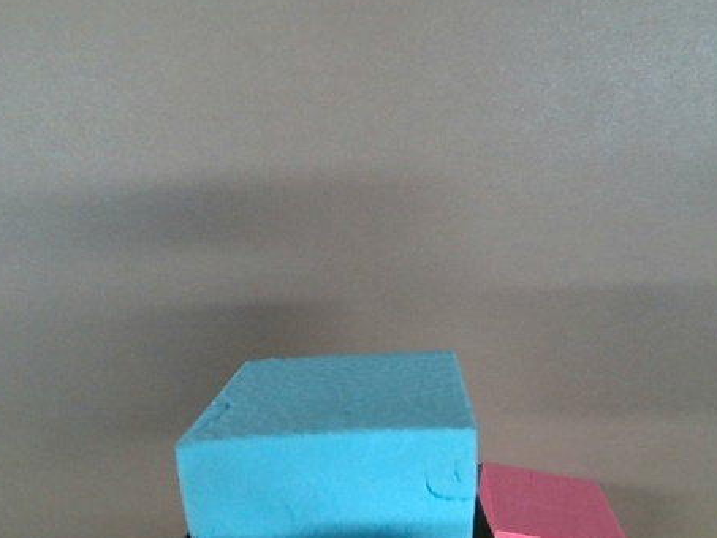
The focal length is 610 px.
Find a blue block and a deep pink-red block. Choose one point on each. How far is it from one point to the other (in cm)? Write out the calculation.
Blue block: at (326, 469), depth ≈ 11.3 cm
Deep pink-red block: at (551, 513), depth ≈ 28.2 cm
Gap across the image ≈ 11.2 cm
Depth gap = 28.2 - 11.3 = 16.9 cm
Straight-line distance = √(gap across the image² + depth gap²) = √(11.2² + 16.9²) = 20.3 cm
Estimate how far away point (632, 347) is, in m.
0.297
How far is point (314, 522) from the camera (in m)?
0.115
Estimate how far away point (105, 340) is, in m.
0.313
